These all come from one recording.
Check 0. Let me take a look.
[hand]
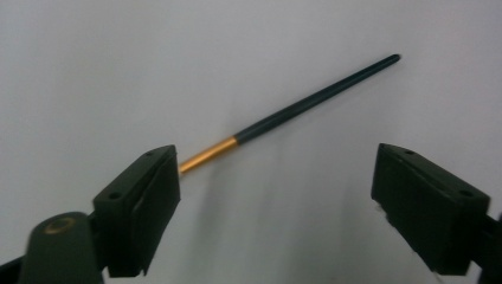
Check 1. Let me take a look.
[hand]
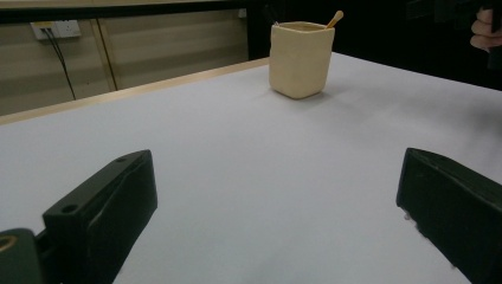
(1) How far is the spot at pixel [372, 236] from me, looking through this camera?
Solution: 211 mm
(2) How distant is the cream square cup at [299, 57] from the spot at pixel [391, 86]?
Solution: 235 mm
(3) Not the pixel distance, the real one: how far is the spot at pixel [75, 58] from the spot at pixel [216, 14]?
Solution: 864 mm
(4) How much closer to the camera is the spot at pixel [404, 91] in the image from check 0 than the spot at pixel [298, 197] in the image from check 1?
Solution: 88 mm
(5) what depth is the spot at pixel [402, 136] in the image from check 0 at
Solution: 155 mm
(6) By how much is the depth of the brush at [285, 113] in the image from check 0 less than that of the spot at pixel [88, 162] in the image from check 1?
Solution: 134 mm
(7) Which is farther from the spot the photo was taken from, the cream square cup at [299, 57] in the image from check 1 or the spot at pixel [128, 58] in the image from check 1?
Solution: The spot at pixel [128, 58] in the image from check 1
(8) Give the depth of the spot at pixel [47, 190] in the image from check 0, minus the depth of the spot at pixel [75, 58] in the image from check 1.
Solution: -1084 mm
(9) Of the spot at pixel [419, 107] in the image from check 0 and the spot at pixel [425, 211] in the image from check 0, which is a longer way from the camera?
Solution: The spot at pixel [419, 107] in the image from check 0
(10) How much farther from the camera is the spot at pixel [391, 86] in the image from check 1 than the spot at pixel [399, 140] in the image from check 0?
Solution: 354 mm
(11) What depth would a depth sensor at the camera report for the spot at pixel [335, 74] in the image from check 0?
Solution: 156 mm
